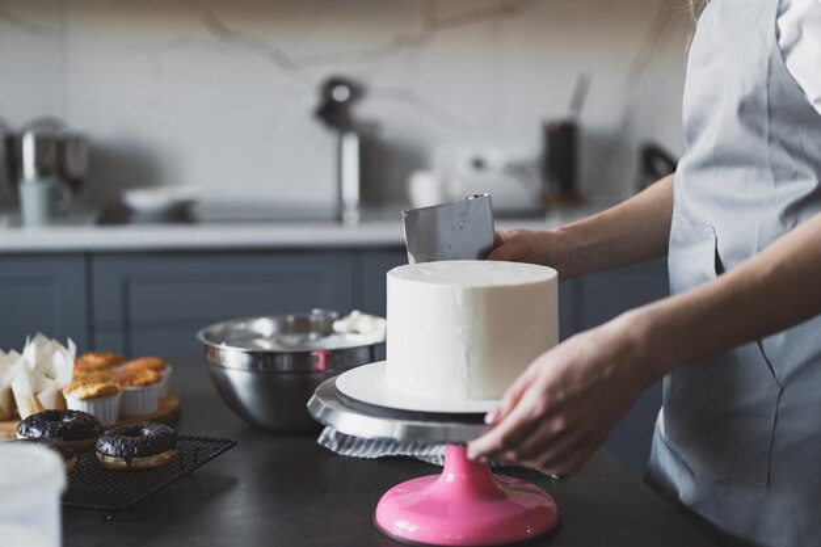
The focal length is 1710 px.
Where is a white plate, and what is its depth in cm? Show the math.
Position in the image: (383, 396)
Edge pixels: (336, 379), (488, 411)
Apparent span = sqrt((488 - 336)**2 + (411 - 379)**2) = 155 px
True span ~ 16.2 cm
Distance = focal length * true span / apparent span = 1710 * 16.2 / 155 = 178.7 cm
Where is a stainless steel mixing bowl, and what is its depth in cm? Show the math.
Position in the image: (281, 364)
Edge pixels: (211, 377), (383, 341)
Apparent span = sqrt((383 - 211)**2 + (377 - 341)**2) = 176 px
True span ~ 21.6 cm
Distance = focal length * true span / apparent span = 1710 * 21.6 / 176 = 209.9 cm
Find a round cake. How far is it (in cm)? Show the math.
Position in the image: (467, 325)
Edge pixels: (387, 350), (558, 298)
Apparent span = sqrt((558 - 387)**2 + (350 - 298)**2) = 179 px
True span ~ 18.4 cm
Distance = focal length * true span / apparent span = 1710 * 18.4 / 179 = 175.8 cm
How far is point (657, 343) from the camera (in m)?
1.66
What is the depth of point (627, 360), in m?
1.65
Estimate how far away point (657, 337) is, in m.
1.66
